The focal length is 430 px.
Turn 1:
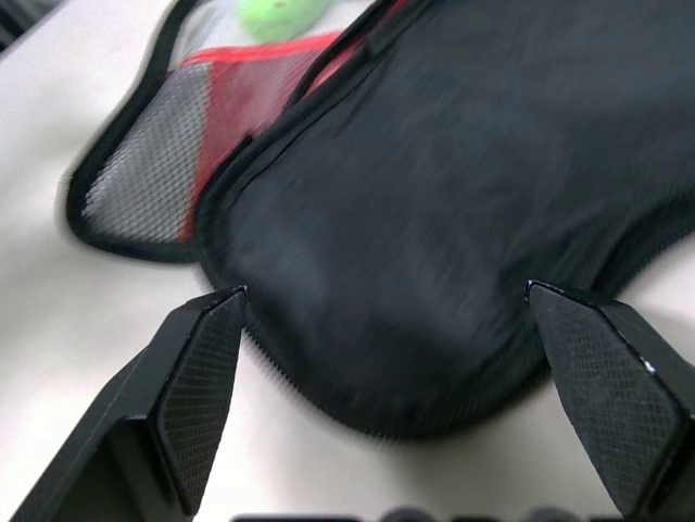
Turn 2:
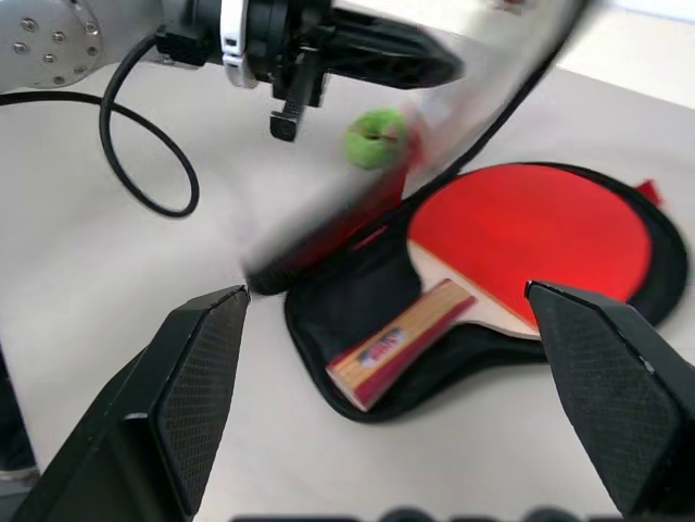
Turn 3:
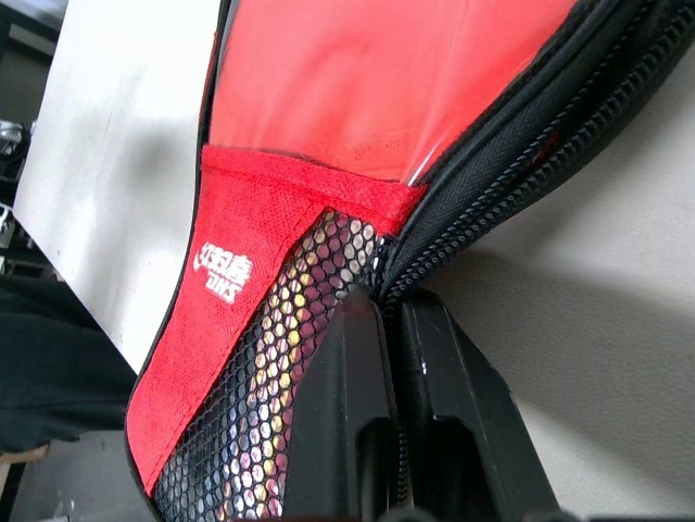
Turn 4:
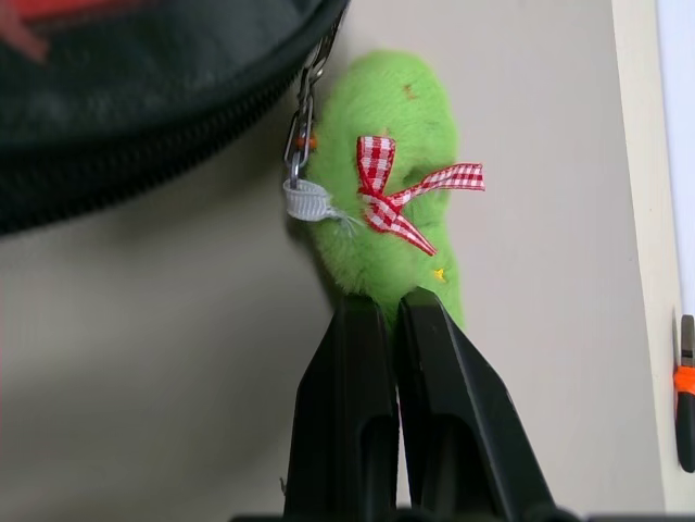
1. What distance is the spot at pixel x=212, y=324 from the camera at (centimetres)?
8.8
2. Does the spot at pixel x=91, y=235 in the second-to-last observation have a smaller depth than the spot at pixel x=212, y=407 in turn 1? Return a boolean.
False
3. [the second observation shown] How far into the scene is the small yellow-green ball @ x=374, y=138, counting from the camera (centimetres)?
38.8
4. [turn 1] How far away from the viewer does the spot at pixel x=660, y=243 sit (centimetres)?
10.6
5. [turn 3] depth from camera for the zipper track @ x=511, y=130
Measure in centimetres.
7.0
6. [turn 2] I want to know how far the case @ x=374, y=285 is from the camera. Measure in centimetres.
29.4
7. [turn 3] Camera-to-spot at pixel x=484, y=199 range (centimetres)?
7.3
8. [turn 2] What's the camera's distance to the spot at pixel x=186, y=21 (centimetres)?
21.6
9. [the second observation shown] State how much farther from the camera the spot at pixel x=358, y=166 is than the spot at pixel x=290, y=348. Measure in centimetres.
9.7
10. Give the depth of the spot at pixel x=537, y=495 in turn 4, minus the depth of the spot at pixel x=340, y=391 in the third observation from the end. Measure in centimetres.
-19.4
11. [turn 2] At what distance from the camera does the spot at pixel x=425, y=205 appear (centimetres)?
33.2
